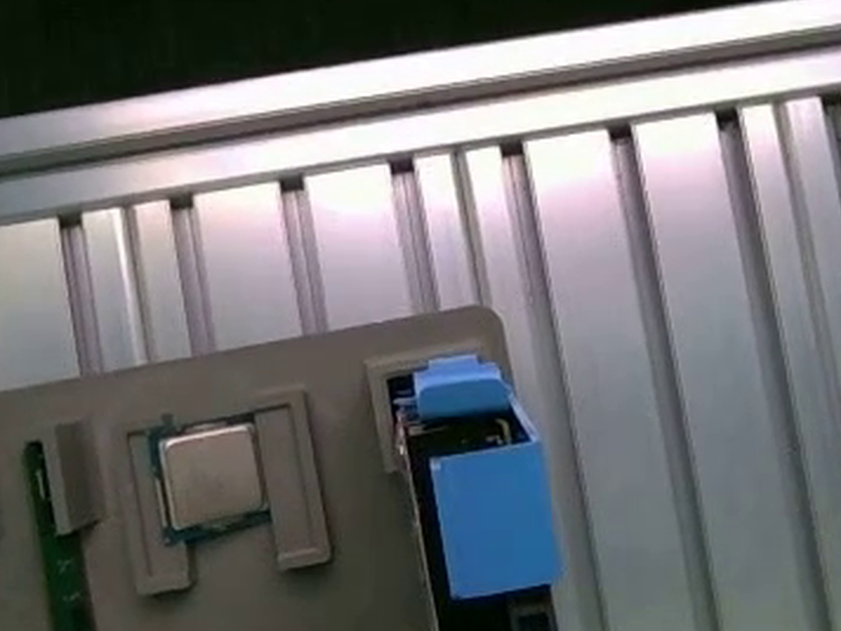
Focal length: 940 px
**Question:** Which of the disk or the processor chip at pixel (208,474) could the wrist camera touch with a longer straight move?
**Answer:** The processor chip

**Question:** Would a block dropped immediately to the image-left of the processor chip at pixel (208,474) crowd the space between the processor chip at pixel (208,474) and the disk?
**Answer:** No

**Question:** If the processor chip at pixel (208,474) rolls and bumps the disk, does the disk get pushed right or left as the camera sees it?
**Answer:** Right

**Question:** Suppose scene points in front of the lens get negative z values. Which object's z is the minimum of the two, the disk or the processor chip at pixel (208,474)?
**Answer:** The processor chip

